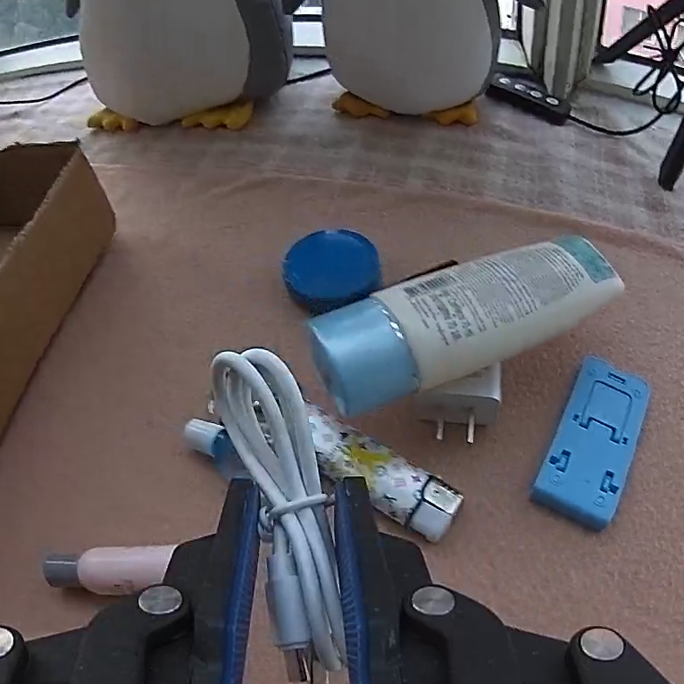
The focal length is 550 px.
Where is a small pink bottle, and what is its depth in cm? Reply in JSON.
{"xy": [114, 566], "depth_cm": 19.8}
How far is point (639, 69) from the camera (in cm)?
35.1
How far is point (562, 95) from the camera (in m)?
0.362
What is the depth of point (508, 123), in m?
0.354
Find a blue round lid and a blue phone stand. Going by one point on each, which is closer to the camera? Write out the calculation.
Blue round lid: pixel (334, 266), depth ≈ 27.6 cm
Blue phone stand: pixel (593, 443), depth ≈ 20.8 cm
Comparison: 20.8 < 27.6
Closer to the camera: blue phone stand
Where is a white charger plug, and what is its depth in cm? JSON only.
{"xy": [457, 401], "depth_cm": 21.7}
